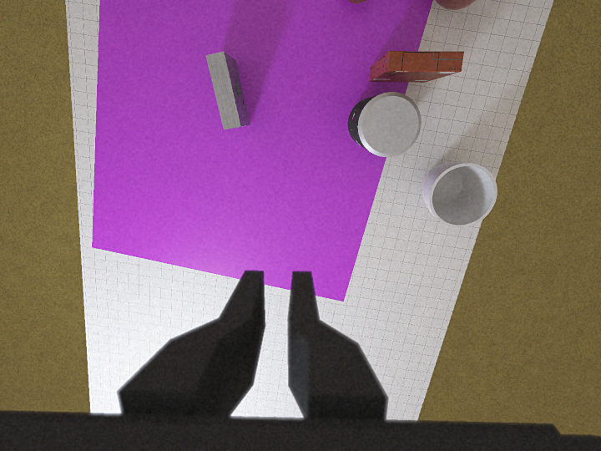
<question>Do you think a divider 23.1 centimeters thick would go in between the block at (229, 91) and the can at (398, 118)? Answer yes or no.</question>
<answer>no</answer>
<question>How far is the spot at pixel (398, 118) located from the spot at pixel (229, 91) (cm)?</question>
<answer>19.8</answer>
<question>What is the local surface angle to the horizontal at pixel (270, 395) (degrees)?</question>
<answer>0</answer>
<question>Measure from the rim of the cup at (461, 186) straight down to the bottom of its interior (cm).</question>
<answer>6.8</answer>
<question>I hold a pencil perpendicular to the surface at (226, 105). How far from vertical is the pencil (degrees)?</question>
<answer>0</answer>
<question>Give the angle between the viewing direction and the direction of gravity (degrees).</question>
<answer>18</answer>
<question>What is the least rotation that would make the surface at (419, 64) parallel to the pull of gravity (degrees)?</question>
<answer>90</answer>
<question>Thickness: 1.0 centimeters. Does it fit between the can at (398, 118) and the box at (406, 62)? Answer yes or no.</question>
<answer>yes</answer>
